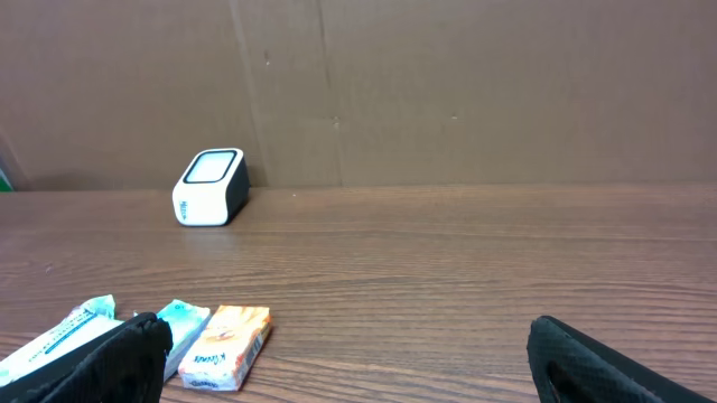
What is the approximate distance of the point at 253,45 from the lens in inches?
22.99

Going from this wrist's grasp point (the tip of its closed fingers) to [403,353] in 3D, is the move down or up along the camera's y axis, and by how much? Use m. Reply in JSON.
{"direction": "down", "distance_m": 0.097}

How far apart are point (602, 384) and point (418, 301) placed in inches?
12.13

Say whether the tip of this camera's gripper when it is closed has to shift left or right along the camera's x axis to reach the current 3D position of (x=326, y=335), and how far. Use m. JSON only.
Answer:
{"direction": "left", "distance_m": 0.027}

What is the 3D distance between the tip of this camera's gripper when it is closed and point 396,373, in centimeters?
22.9

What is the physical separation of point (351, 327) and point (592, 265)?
26.7 cm

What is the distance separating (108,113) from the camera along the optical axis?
2.308 ft

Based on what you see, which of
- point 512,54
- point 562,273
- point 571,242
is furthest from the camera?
point 512,54

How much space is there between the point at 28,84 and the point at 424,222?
2.676 ft

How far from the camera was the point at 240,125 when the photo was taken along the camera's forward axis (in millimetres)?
651

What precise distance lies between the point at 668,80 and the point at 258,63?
600mm

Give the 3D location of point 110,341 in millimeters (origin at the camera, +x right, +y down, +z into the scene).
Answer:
(-51, 29, 74)

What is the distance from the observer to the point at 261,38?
0.577 m

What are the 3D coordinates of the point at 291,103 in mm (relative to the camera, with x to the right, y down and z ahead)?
(-107, -163, 613)

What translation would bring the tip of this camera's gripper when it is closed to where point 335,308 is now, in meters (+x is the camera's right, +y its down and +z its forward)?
(-0.020, 0.076, 0.277)

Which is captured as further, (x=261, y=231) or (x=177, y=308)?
(x=261, y=231)

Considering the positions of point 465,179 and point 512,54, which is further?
point 465,179

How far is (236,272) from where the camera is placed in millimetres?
445

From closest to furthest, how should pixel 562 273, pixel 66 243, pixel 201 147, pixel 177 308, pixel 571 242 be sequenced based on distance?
pixel 177 308 → pixel 562 273 → pixel 571 242 → pixel 66 243 → pixel 201 147

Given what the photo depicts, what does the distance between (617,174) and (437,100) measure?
30.3 centimetres

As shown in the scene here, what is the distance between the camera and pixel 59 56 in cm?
67.2

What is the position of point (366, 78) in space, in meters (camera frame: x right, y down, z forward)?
(0.018, -0.191, 0.572)

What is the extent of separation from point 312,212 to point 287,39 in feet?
0.900

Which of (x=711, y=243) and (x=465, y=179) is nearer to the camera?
(x=711, y=243)

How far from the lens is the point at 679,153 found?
1.741 ft

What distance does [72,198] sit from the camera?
0.740 metres

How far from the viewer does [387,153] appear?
0.619m
